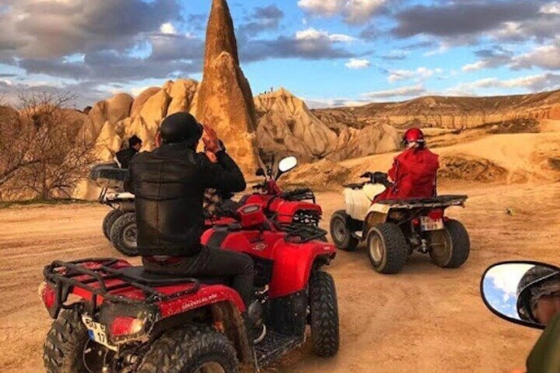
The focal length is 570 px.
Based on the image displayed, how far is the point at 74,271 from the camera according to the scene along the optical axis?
3.48m

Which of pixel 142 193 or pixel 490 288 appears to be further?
pixel 142 193

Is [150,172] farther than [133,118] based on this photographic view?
No

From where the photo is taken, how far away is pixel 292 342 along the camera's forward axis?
442 centimetres

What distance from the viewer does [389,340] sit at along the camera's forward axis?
536cm

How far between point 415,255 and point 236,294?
19.5 feet

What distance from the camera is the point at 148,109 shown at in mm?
38500

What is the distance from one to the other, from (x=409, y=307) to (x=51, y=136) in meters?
14.9

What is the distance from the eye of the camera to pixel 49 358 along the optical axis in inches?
144

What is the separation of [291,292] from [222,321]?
943 millimetres

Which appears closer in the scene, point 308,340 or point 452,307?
point 308,340

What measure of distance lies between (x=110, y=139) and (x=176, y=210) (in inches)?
1327

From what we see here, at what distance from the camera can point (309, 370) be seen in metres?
4.71

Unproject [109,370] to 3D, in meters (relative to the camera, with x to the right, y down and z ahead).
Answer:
(-1.07, 1.16, 3.56)

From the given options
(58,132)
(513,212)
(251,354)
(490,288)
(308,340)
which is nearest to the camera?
(490,288)

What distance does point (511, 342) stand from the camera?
5.32m

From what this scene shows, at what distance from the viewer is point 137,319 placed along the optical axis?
2998 mm

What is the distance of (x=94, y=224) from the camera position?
11.6m

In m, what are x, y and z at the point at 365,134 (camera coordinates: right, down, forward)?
(5.37, -3.28, 35.66)

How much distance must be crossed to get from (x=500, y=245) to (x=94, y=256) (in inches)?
264

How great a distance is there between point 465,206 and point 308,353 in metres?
10.2

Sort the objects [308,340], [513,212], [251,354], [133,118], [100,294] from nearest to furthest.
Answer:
[100,294], [251,354], [308,340], [513,212], [133,118]

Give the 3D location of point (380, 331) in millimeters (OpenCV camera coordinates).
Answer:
(999, 1434, 5629)
